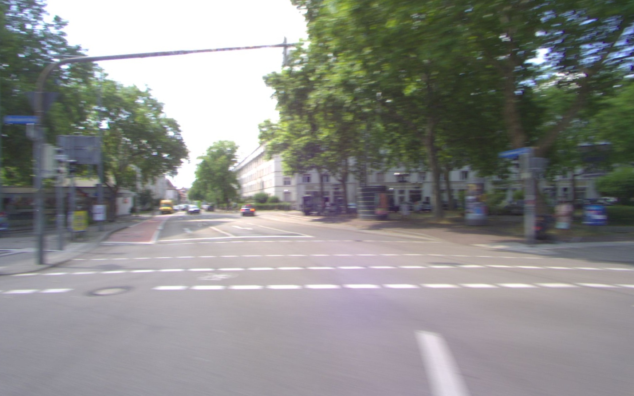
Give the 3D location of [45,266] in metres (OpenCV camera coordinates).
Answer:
(-7.15, 1.73, 9.24)

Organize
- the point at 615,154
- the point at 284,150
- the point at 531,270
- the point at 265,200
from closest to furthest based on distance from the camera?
the point at 531,270 → the point at 284,150 → the point at 615,154 → the point at 265,200

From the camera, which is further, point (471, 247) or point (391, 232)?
point (391, 232)

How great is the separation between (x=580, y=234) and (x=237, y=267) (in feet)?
50.2

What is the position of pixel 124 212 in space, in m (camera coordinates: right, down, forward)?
(-31.96, 2.27, 58.61)

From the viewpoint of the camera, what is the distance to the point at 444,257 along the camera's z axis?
32.8 ft

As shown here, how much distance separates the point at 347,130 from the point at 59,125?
69.6 feet

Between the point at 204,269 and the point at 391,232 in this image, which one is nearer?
the point at 204,269

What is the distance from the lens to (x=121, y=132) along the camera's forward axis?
43.4m

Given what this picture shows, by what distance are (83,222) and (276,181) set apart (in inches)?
2373

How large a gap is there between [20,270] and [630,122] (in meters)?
49.0

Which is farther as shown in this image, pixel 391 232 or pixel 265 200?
pixel 265 200

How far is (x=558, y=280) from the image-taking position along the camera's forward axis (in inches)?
274

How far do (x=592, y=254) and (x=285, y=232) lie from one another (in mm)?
13484

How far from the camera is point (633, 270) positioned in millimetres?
8512

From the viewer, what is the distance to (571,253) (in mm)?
11265

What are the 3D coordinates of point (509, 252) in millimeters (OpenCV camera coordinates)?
(6504, 1762, 12194)

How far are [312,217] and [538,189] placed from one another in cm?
2511

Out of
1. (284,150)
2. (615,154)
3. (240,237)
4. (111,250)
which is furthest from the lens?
(615,154)

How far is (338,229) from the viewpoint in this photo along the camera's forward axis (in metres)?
23.5

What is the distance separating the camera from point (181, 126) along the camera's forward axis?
47.0m

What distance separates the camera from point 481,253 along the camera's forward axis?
37.9 feet

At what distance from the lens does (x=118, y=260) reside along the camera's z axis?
10336 millimetres
